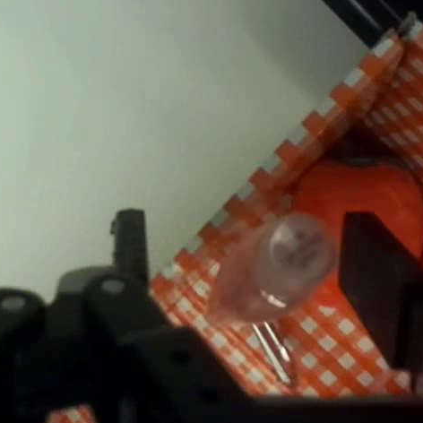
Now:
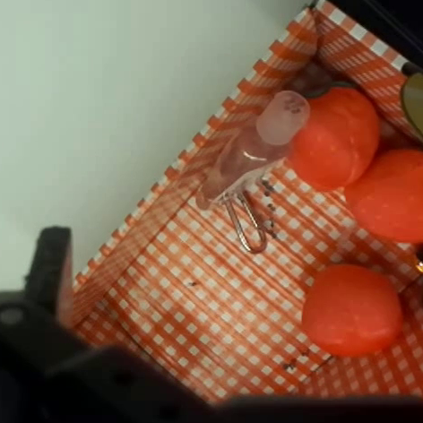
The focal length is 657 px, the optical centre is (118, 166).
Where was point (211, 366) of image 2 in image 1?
out of view
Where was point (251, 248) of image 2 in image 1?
hidden
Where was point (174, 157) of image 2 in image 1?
hidden
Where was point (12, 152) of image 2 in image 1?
out of view
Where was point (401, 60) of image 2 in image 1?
out of view
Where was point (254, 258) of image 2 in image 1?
hidden
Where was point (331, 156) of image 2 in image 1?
hidden
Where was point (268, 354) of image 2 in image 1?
out of view
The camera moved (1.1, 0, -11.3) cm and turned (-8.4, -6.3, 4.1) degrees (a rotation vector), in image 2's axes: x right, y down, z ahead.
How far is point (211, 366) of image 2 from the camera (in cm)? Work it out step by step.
In image 1: out of view, so can't triangulate
Depth by eye ≈ 44.7 cm
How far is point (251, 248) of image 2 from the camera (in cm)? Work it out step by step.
In image 1: hidden, so can't triangulate
Depth by eye ≈ 41.0 cm
